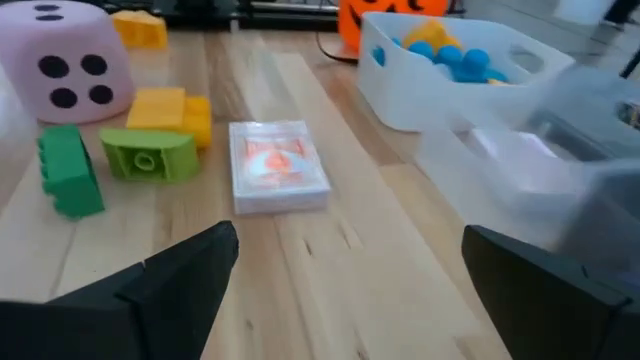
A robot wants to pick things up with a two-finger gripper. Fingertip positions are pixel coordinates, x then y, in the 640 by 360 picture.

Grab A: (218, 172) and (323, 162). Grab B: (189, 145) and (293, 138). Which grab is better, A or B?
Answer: A

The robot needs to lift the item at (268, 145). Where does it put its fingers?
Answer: [[216, 170], [326, 164]]

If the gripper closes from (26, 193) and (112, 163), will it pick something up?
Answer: No

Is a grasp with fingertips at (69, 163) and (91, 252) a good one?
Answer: No

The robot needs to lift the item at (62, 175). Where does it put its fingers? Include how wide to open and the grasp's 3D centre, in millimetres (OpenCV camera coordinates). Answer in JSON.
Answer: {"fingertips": [[4, 212], [105, 136]], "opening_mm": 87, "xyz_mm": [-180, -9, 225]}

